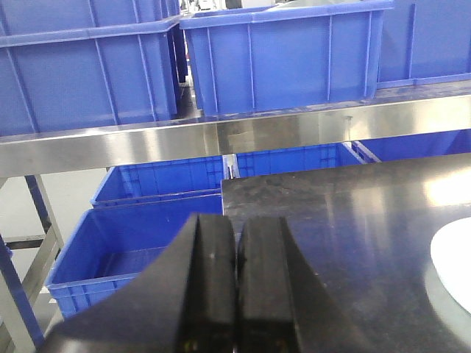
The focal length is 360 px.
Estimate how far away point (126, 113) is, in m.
0.640
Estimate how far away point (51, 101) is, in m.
0.621
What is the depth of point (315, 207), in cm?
52.2
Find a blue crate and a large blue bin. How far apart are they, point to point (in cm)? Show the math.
Blue crate: pixel (260, 59), depth ≈ 62.3 cm
Large blue bin: pixel (108, 75), depth ≈ 61.1 cm
Offset in the image plane ≈ 25.8 cm
Depth offset = 62.3 − 61.1 = 1.2 cm
Straight-line distance = √(offset in the image plane² + depth offset²) = √(25.8² + 1.2²) = 25.8 cm
